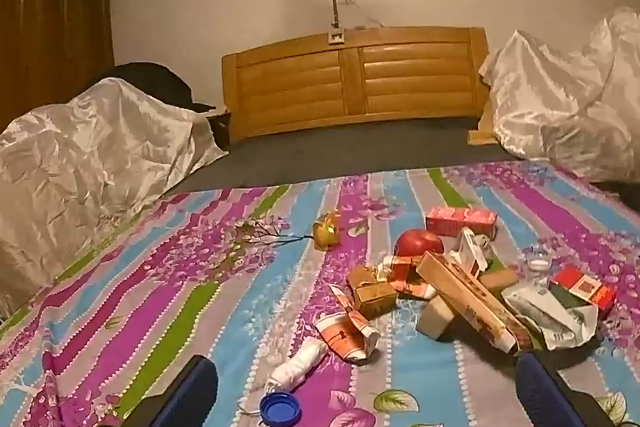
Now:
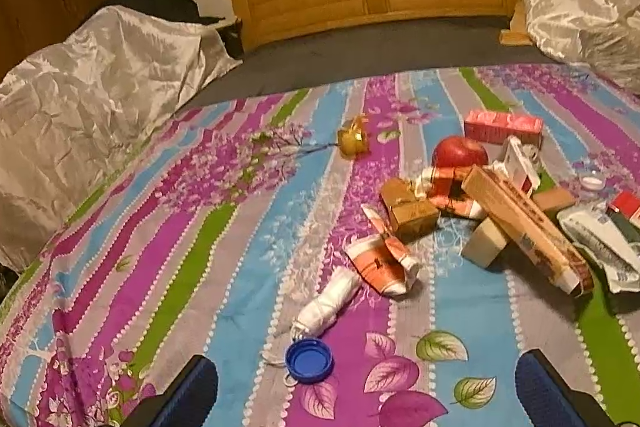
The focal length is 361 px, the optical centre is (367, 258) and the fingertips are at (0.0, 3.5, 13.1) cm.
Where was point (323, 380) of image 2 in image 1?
[292, 426]
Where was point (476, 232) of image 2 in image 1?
[427, 308]
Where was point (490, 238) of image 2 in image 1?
[440, 313]
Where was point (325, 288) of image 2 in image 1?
[296, 354]
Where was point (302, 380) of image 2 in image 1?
[273, 425]
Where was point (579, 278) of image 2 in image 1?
[516, 339]
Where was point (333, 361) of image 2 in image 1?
[300, 411]
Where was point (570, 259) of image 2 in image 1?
[509, 325]
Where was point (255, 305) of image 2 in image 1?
[234, 366]
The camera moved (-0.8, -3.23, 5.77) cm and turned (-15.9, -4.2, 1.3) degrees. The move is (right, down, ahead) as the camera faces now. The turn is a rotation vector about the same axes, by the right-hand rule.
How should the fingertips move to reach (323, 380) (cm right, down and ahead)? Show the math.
In image 1: (292, 426)
Lens distortion: too large to triangulate
Depth: about 28.1 cm
Right of the camera: about -3.6 cm
Down from the camera: about 10.0 cm
Offset = (right, down, depth) - fingertips = (-3.6, 10.0, 28.1) - (0.0, 3.5, 13.1) = (-3.6, 6.5, 15.0) cm
Would the fingertips close on that exact spot? no
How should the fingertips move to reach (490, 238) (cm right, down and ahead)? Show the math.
In image 1: (440, 313)
Lens distortion: too large to triangulate
Depth: about 32.3 cm
Right of the camera: about 11.5 cm
Down from the camera: about -1.9 cm
Offset = (right, down, depth) - fingertips = (11.5, -1.9, 32.3) - (0.0, 3.5, 13.1) = (11.5, -5.4, 19.2) cm
Would the fingertips close on that exact spot? no
